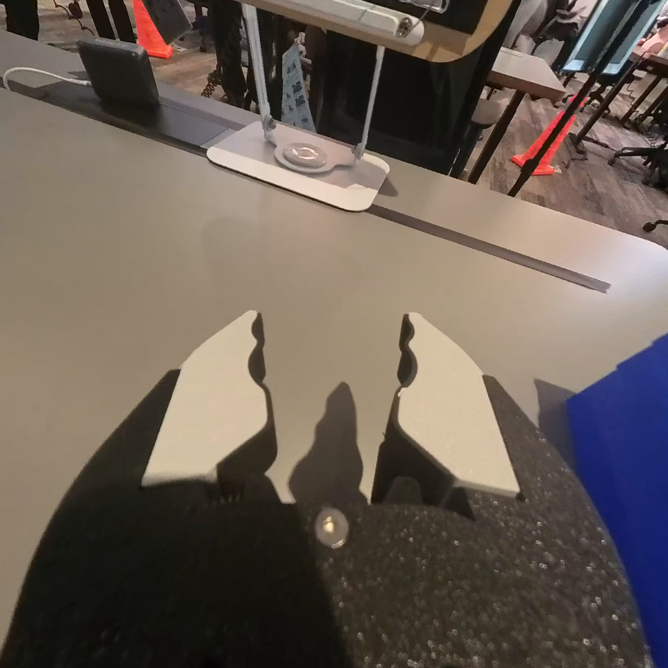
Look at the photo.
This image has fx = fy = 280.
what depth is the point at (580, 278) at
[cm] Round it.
35 centimetres
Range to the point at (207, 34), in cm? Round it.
314 centimetres
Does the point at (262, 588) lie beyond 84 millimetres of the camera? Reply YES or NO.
NO
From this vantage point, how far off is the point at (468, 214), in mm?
391 millimetres
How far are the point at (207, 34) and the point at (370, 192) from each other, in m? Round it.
4.45 metres
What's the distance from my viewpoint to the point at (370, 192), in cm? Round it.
37 centimetres
